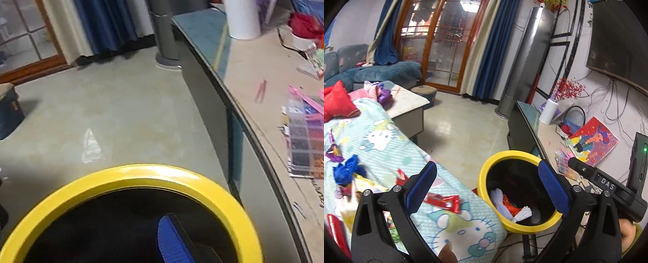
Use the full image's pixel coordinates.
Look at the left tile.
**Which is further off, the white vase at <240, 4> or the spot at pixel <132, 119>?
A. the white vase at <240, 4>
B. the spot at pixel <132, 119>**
B

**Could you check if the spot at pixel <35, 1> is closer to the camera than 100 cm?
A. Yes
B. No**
B

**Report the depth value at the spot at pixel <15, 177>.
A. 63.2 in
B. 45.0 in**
B

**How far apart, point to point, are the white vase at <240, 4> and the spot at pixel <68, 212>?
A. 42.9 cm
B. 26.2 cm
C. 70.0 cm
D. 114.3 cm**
C

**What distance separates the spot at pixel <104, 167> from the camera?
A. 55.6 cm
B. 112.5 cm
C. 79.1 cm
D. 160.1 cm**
B

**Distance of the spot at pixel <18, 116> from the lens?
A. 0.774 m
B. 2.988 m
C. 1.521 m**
C

